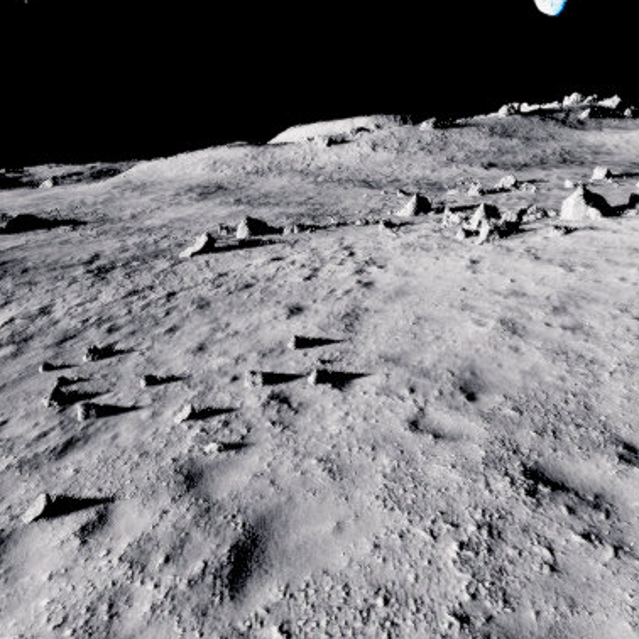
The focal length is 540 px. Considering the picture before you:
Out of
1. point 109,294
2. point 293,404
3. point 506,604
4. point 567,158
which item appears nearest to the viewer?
point 506,604

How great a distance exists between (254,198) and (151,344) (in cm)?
4929

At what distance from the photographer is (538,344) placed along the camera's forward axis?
9206mm

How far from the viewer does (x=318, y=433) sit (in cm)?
742

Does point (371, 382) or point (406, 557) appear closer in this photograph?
point (406, 557)

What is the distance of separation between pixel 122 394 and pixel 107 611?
5306mm

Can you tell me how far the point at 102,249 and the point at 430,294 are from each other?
26.6 meters

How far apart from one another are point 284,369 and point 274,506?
3.99m

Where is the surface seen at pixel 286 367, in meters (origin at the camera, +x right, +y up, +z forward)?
(-0.62, -0.82, 9.93)

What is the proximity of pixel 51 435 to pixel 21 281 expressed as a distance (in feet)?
65.0

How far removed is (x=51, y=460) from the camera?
773 cm

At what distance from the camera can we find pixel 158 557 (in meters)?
5.50

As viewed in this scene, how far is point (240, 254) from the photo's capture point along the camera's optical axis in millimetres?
26108

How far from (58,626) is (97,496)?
1985 millimetres

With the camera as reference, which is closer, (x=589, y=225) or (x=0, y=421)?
(x=0, y=421)

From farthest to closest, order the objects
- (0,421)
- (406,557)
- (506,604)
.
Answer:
(0,421) > (406,557) > (506,604)

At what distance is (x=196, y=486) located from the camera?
21.7 feet

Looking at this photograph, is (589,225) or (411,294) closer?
(411,294)

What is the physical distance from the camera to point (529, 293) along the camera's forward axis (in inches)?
468

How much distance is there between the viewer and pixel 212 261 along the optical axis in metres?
25.0

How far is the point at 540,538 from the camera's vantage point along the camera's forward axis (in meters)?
5.11

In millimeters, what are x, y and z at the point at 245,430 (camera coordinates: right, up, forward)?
(-1056, -1516, 7805)

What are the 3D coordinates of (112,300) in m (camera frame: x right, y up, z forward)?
(-7.37, 0.76, 18.90)
